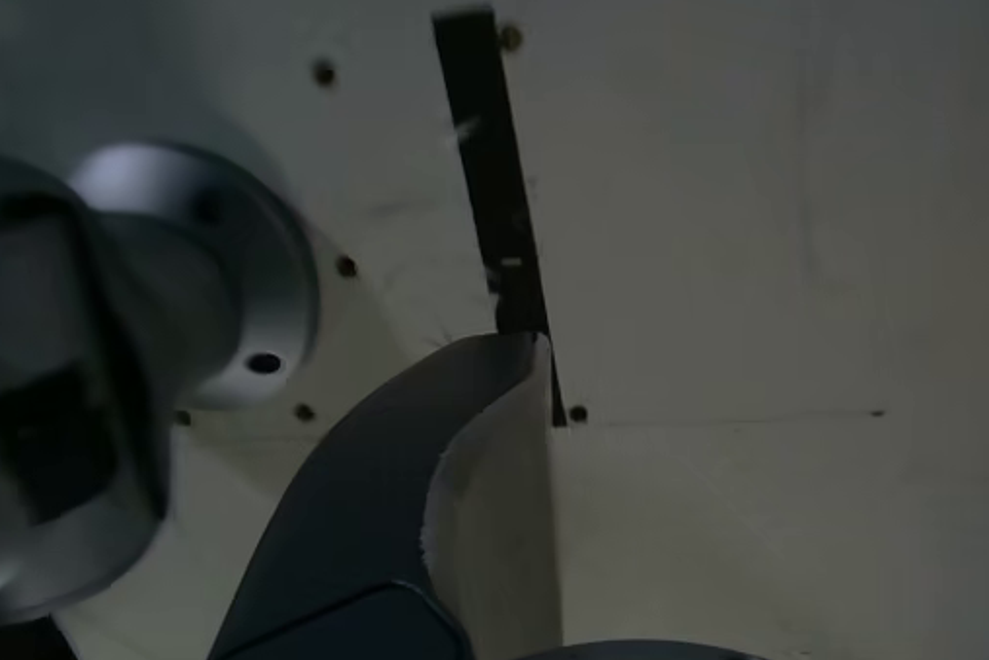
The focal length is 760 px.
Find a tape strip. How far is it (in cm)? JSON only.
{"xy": [495, 160], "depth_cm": 25.6}
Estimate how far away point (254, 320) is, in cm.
28.1
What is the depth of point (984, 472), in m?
0.283
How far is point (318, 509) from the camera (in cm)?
8.3
